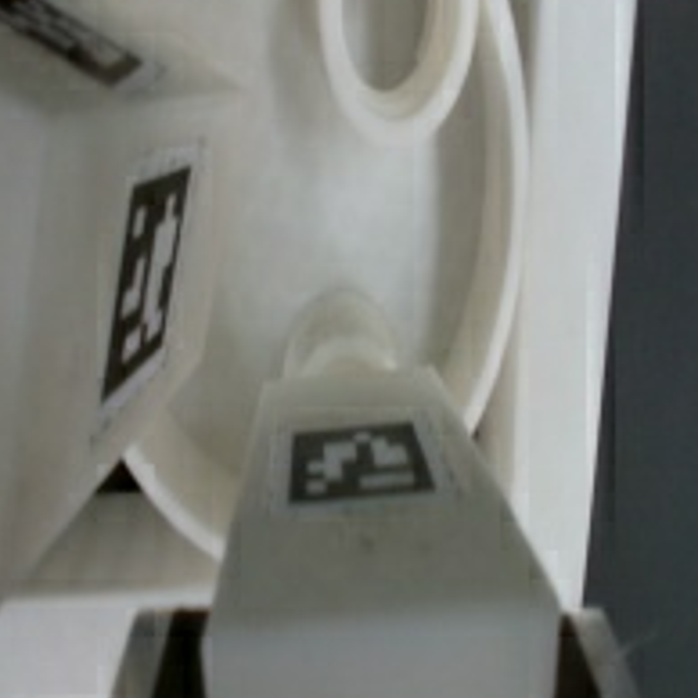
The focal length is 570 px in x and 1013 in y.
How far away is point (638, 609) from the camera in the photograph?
0.180 metres

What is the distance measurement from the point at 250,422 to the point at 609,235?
90 millimetres

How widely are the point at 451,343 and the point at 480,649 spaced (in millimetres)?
87

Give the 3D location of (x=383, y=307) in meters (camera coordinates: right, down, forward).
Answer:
(0.009, -0.006, 0.147)

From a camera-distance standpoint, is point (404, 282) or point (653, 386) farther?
point (653, 386)

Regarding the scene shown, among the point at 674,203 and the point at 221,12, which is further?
the point at 674,203

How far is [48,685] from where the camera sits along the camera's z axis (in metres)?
0.138

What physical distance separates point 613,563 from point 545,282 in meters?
0.076

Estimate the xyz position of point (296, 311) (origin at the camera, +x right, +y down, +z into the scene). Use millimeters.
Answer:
(-14, -6, 147)

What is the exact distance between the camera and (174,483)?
0.438 feet

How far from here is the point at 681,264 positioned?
0.523 ft

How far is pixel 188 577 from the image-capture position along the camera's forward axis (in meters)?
0.138

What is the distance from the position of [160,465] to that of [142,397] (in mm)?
32

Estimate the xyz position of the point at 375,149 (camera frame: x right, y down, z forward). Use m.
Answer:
(0.007, -0.028, 0.141)

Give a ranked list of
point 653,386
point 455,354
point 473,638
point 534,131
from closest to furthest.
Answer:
point 473,638, point 534,131, point 455,354, point 653,386

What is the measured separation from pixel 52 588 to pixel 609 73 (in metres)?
0.142

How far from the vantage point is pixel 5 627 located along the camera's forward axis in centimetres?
13.5

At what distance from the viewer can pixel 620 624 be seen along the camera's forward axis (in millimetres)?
181

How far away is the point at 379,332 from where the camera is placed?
0.464 feet

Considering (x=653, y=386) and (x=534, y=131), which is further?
(x=653, y=386)

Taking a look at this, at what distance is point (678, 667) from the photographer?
7.31 inches

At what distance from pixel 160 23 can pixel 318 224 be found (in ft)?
0.150

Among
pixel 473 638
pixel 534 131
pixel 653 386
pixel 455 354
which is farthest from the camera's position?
pixel 653 386
